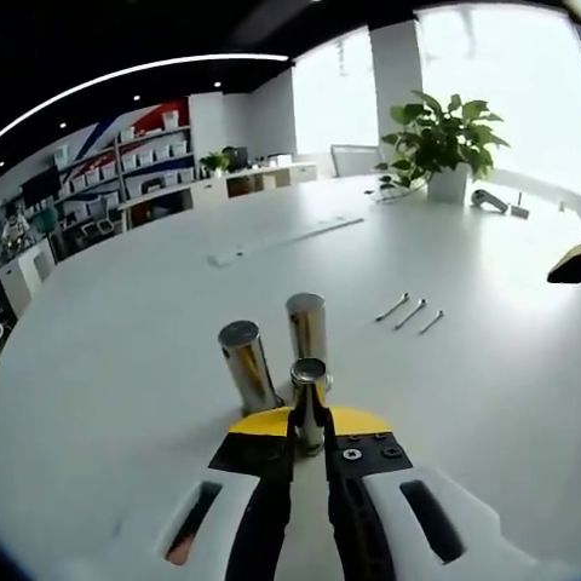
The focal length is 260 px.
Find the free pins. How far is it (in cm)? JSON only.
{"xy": [248, 364], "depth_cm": 11.4}
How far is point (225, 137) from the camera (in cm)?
434.0
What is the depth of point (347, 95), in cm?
258.3
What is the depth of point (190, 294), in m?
0.282
